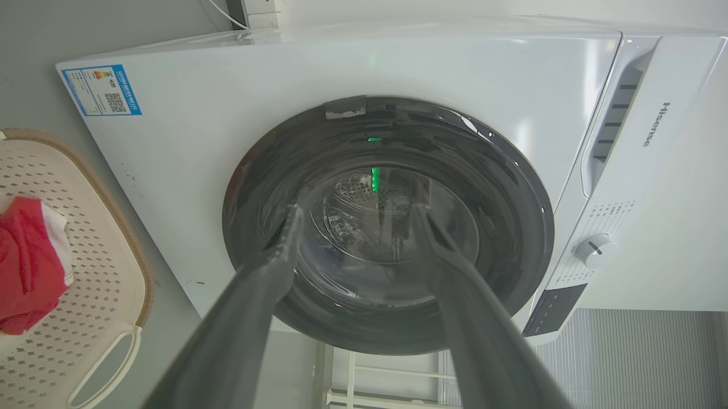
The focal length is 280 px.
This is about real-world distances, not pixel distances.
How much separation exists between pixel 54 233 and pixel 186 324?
0.393 m

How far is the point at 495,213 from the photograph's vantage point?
0.364 meters

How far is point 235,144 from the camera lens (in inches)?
15.41

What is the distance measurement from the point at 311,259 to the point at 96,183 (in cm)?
31.6

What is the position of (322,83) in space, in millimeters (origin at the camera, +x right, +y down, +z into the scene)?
(-48, -132, 329)

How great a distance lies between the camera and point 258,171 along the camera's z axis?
1.219 feet

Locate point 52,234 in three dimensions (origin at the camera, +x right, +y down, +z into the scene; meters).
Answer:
(-0.410, 0.052, 0.346)

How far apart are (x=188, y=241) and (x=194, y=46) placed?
1.127 feet

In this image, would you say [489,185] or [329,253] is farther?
[329,253]

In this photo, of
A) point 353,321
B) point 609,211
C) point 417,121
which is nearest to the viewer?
point 417,121

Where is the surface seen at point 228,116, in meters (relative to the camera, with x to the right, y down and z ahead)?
(-0.181, -0.105, 0.373)

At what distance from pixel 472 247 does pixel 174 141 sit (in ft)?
1.552

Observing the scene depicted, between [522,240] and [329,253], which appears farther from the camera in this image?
[329,253]

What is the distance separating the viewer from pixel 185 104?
1.230 feet

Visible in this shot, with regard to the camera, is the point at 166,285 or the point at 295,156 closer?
the point at 295,156

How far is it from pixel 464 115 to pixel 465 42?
0.073m

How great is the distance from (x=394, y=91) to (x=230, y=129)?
0.229m

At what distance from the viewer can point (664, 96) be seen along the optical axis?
300 millimetres

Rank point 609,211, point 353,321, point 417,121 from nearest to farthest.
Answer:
point 417,121 < point 609,211 < point 353,321

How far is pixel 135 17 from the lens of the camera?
0.530 meters

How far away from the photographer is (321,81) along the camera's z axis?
32.8 cm

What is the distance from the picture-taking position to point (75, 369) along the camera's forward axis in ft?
1.077

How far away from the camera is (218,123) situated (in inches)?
14.99
